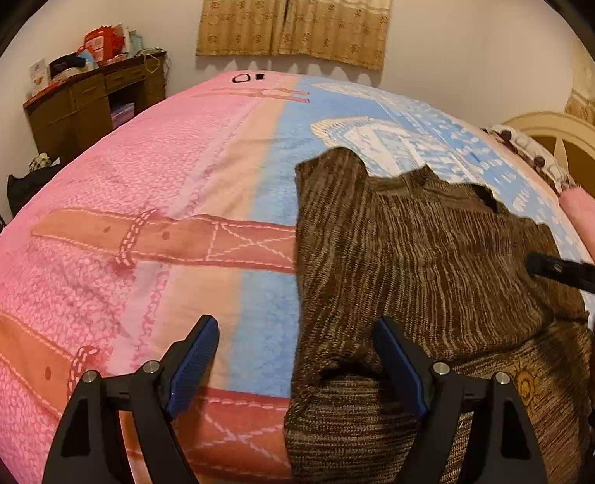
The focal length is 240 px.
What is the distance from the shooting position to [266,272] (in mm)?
142

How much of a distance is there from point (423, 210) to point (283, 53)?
1.936m

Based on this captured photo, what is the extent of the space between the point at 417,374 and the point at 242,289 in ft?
0.326

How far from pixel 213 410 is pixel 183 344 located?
1.36 inches

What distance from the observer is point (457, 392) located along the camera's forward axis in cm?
5.2

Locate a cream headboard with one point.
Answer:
(555, 135)

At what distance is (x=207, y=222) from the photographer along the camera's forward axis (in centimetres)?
16.0

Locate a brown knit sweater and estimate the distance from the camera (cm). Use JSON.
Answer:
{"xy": [427, 259], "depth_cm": 15.5}

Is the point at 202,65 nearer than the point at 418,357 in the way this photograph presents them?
No

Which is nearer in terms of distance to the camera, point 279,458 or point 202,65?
point 279,458

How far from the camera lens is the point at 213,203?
6.89 inches

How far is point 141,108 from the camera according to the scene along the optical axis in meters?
1.400

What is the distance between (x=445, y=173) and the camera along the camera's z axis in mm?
295

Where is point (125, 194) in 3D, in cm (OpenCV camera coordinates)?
(-15.0, -4.3, 16.6)

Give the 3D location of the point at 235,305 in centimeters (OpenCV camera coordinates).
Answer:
(-3.4, 3.4, 12.3)

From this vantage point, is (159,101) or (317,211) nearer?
(317,211)

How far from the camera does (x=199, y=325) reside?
9.4 cm

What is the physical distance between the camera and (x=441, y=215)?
0.198m

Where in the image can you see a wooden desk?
(95,100)

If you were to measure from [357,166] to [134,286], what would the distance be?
0.596 feet

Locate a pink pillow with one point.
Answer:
(582, 216)
